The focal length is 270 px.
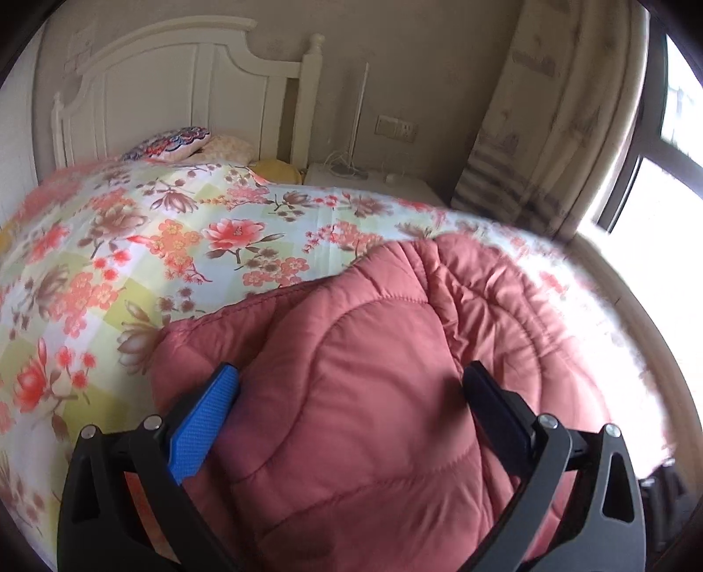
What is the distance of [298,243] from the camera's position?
0.32 m

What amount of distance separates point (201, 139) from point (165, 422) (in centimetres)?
97.0

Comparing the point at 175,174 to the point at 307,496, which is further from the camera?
the point at 175,174

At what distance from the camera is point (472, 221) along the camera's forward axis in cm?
48.8

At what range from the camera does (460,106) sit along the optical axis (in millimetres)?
879

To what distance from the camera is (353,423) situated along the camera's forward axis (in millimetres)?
82

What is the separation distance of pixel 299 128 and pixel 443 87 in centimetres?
61.5

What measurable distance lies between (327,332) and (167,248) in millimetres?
253

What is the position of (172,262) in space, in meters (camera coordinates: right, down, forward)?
(-0.192, -0.030, 0.247)

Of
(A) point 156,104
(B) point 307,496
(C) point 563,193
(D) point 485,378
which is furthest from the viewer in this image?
(A) point 156,104

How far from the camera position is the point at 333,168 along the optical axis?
3.253 feet

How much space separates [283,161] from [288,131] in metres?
0.13

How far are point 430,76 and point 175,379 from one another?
1203 millimetres

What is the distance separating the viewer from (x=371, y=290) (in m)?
0.12

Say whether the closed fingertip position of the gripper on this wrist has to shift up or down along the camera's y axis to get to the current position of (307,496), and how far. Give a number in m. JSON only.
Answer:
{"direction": "down", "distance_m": 0.032}

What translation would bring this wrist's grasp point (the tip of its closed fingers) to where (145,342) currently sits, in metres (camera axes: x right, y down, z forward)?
(-0.174, 0.010, 0.048)

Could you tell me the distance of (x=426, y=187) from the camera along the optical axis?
102.4 centimetres

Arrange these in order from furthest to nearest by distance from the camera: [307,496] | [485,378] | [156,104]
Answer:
[156,104]
[485,378]
[307,496]

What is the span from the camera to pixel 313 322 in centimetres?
10.7

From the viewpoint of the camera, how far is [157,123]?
770 millimetres

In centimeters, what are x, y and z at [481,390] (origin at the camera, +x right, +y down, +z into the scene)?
(5.0, 3.8, 9.0)

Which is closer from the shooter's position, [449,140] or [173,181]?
[173,181]

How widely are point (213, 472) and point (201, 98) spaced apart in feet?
3.94

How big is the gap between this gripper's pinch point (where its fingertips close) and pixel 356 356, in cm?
3.6

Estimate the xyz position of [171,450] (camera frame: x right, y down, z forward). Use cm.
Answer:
(-4.9, 4.4, 5.2)

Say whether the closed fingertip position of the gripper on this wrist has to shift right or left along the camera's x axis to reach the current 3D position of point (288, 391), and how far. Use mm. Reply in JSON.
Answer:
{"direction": "left", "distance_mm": 21}

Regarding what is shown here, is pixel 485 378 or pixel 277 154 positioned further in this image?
pixel 277 154
